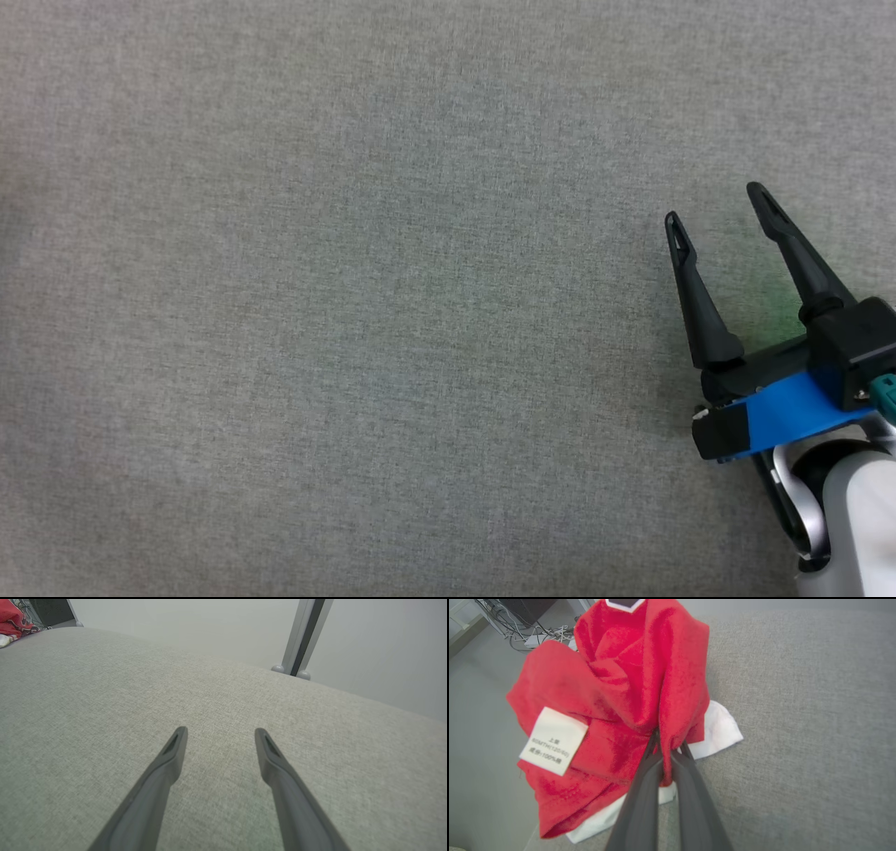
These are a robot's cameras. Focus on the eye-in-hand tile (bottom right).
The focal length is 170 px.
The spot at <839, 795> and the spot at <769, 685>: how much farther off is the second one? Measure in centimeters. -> 4.7
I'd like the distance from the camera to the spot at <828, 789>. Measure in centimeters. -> 8.9
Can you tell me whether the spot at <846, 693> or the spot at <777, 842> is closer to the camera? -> spot at <777, 842>
